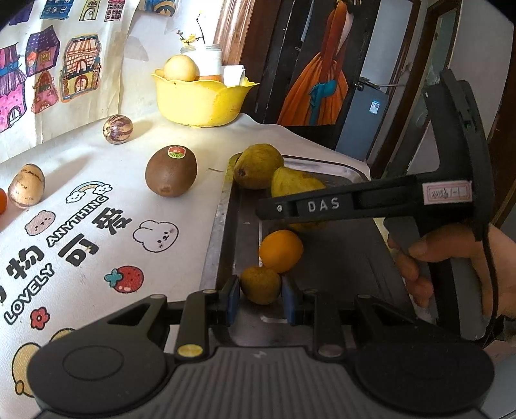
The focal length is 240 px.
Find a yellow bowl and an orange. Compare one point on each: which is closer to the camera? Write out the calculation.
Yellow bowl: at (201, 102), depth ≈ 36.4 cm
Orange: at (280, 252), depth ≈ 17.8 cm
Depths: 17.8 < 36.4
Answer: orange
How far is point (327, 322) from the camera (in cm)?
7.5
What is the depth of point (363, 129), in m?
1.618
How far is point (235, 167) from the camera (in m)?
0.262
